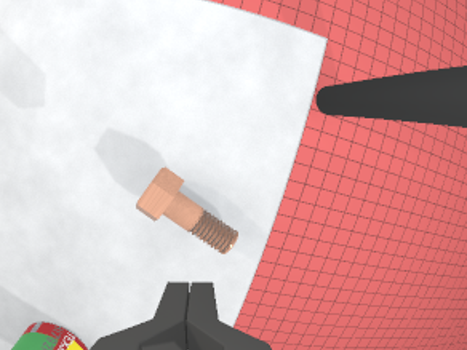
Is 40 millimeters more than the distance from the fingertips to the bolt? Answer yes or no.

no

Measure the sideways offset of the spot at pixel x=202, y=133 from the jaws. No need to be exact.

right 3 millimeters

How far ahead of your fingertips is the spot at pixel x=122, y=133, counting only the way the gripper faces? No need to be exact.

roughly 91 millimeters

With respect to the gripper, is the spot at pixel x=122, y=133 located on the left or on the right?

left

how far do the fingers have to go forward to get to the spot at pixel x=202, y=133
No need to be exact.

roughly 91 millimeters

